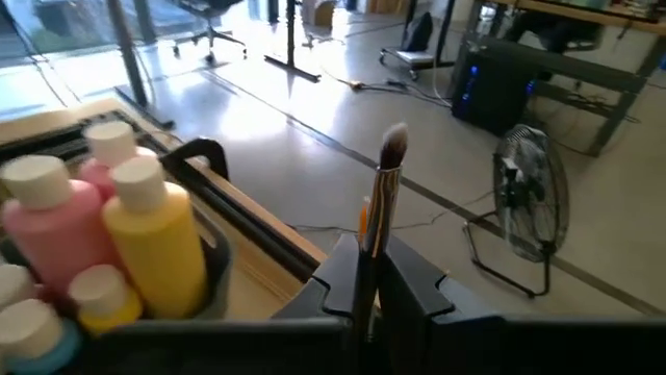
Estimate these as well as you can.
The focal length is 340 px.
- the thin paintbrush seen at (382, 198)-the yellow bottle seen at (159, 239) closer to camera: The thin paintbrush.
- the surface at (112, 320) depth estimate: 21.7 centimeters.
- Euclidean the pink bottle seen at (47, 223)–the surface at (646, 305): 196.8 centimeters.
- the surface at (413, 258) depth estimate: 8.5 centimeters.
